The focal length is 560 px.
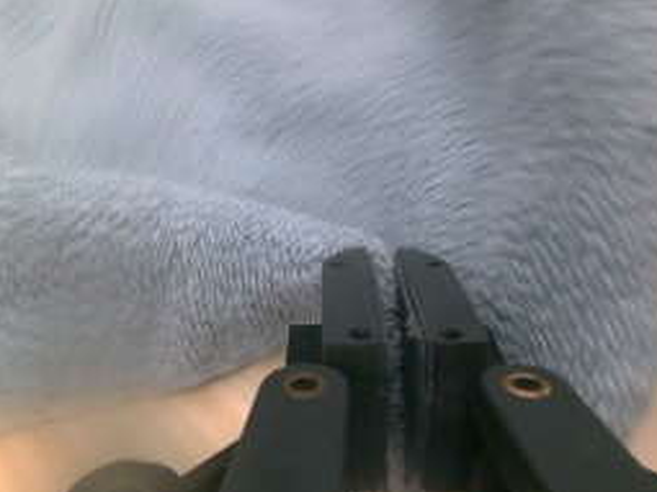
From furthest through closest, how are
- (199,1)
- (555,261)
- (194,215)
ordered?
(199,1)
(194,215)
(555,261)

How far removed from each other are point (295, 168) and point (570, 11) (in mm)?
67

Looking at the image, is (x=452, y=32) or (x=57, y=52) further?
(x=57, y=52)

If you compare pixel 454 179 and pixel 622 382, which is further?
pixel 454 179

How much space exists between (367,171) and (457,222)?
0.096 ft

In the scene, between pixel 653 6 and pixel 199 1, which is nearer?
pixel 653 6

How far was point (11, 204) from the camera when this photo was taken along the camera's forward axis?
12.9cm

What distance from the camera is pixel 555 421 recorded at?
6.2cm

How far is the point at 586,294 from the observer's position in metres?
0.09

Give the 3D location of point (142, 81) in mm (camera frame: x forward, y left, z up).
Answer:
(169, 56, 49)

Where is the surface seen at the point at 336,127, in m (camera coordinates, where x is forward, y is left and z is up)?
(0.141, -0.002, 0.029)

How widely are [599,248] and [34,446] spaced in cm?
11.6

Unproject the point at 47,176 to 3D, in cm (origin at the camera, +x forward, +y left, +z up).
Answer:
(13.7, 6.9, 1.7)

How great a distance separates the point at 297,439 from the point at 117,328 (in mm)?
76

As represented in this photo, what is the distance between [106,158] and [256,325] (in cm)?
7.6

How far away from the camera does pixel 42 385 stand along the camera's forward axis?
122mm

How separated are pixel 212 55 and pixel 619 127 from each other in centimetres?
11.6

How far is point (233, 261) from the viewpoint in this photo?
11.6cm

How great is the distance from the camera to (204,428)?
0.12 metres

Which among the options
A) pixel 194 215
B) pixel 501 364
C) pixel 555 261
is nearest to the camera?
pixel 501 364

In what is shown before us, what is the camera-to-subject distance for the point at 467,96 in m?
0.12

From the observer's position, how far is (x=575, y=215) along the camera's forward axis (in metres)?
0.10

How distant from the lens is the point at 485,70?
4.78 inches
